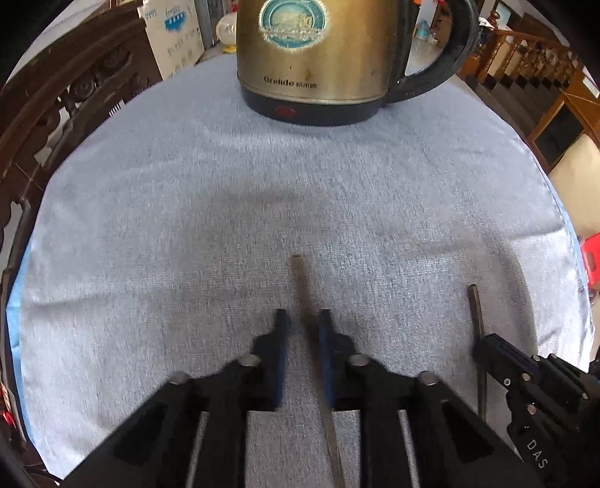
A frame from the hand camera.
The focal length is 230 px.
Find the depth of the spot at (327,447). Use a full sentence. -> The spot at (327,447) sits 9.8 cm from the camera.
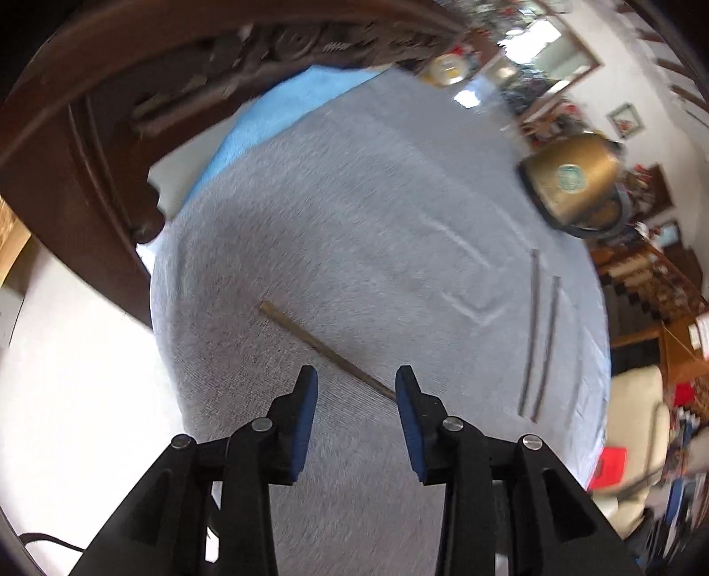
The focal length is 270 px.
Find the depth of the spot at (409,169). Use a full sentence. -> The spot at (409,169) sits 23.0 cm from the camera.
